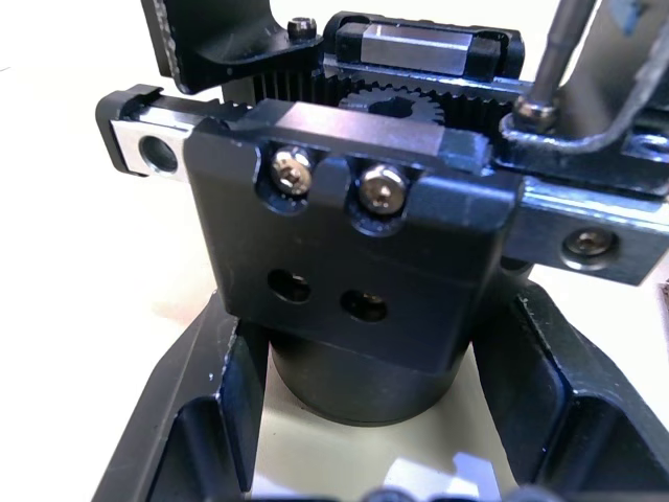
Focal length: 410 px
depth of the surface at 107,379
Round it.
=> 10 centimetres
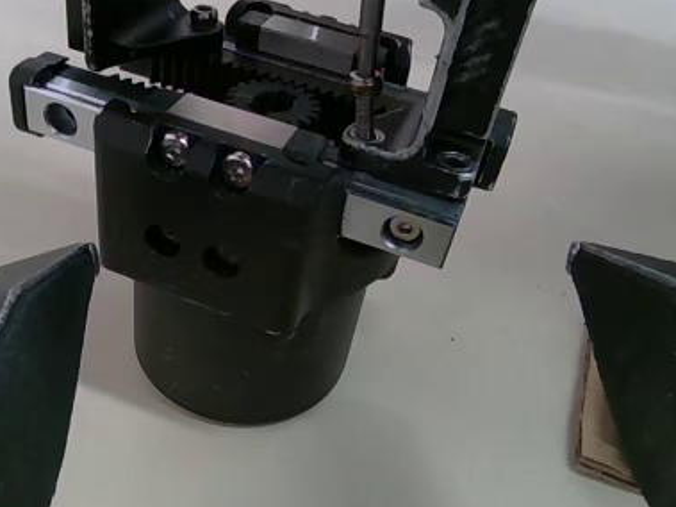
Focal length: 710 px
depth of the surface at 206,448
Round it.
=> 14 centimetres
